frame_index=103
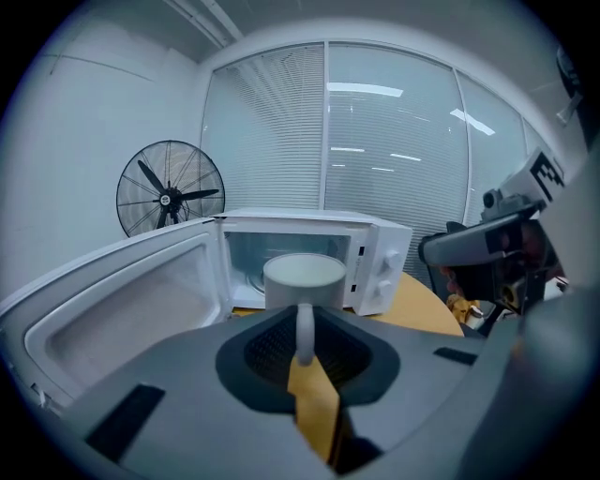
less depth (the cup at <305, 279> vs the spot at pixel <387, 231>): cup at <305, 279>
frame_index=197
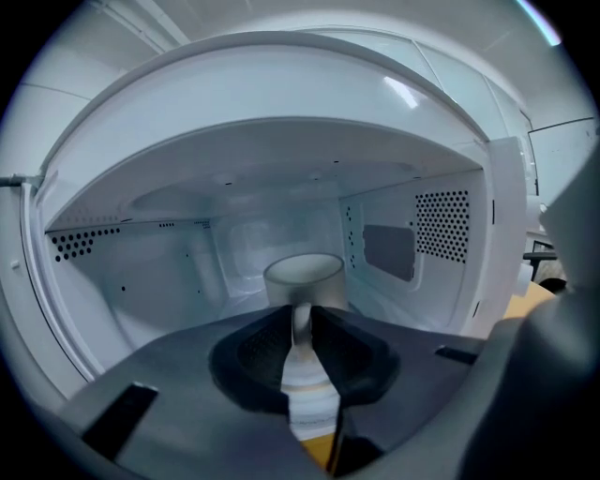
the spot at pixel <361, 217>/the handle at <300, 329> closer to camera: handle at <300, 329>
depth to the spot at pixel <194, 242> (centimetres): 21
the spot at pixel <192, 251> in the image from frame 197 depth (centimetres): 21
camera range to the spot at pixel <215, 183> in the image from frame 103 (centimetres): 86
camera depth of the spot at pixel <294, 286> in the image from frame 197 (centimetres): 11
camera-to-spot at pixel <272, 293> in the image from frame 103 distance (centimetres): 12
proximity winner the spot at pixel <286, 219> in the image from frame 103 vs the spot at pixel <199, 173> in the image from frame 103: spot at pixel <286, 219> in the image from frame 103
